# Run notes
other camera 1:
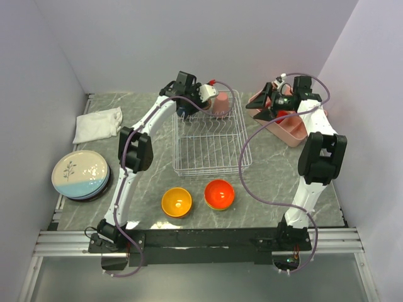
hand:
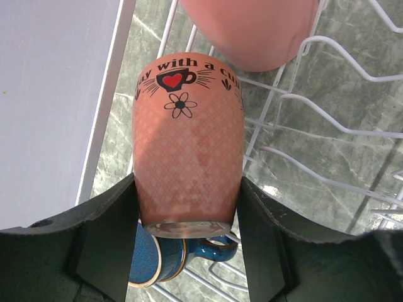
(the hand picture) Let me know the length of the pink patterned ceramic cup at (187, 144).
9.9 centimeters
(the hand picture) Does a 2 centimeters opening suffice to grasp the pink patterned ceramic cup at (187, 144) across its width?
No
